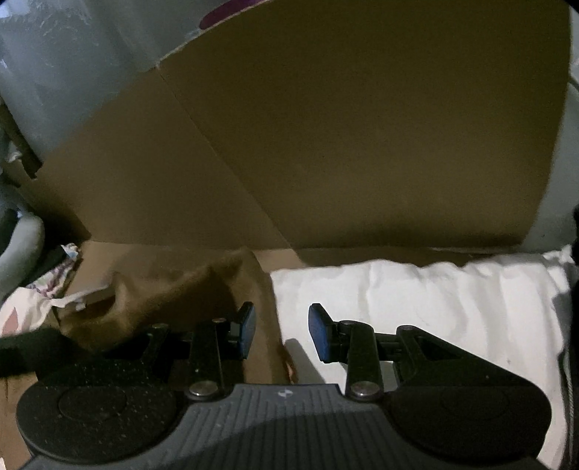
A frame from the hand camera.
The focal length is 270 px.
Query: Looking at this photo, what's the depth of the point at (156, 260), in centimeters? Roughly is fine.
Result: 37
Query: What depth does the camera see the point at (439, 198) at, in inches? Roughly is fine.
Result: 7
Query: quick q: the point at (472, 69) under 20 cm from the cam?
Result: Yes
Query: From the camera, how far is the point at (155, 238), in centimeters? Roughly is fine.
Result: 39
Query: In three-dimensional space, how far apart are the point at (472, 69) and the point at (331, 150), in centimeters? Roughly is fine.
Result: 10
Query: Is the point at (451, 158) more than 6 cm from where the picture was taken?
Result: Yes
